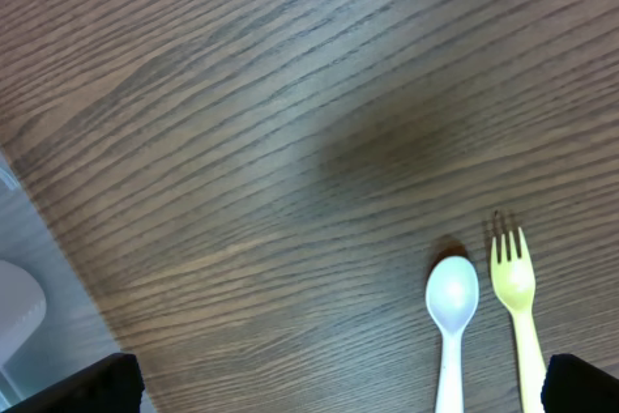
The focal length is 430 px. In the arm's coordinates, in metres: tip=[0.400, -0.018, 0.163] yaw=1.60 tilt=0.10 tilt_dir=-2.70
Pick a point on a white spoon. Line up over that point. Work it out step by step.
White spoon: pixel (453, 281)
Spot straight below the gripper: (348, 187)
Gap right in the image: about 0.065 m
Gap up in the image: about -0.055 m
Image right, in the arm's axes = (cos(yaw), sin(yaw)) = (cos(1.60), sin(1.60)) = (-0.029, 1.000)
Image up, in the arm's axes = (-sin(yaw), cos(yaw)) = (-1.000, -0.029)
Move = gap right * image right + gap up * image up = 0.065 * (-0.029, 1.000) + (-0.055) * (-1.000, -0.029) = (0.053, 0.067) m
Target = tip + move = (0.400, -0.018) + (0.053, 0.067) = (0.453, 0.049) m
Length of the move = sqrt(0.053^2 + 0.067^2) = 0.085 m
Lined up to begin with (within 0.02 m)? 0.085 >= 0.02, so no
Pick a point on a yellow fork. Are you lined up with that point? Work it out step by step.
Yellow fork: pixel (512, 271)
Spot straight below the gripper: (348, 187)
Gap right in the image: about 0.101 m
Gap up in the image: about -0.049 m
Image right, in the arm's axes = (cos(yaw), sin(yaw)) = (cos(1.60), sin(1.60)) = (-0.029, 1.000)
Image up, in the arm's axes = (-sin(yaw), cos(yaw)) = (-1.000, -0.029)
Move = gap right * image right + gap up * image up = 0.101 * (-0.029, 1.000) + (-0.049) * (-1.000, -0.029) = (0.046, 0.102) m
Target = tip + move = (0.400, -0.018) + (0.046, 0.102) = (0.446, 0.084) m
Length of the move = sqrt(0.046^2 + 0.102^2) = 0.112 m
Lined up (within 0.02 m)? 0.112 >= 0.02, so no
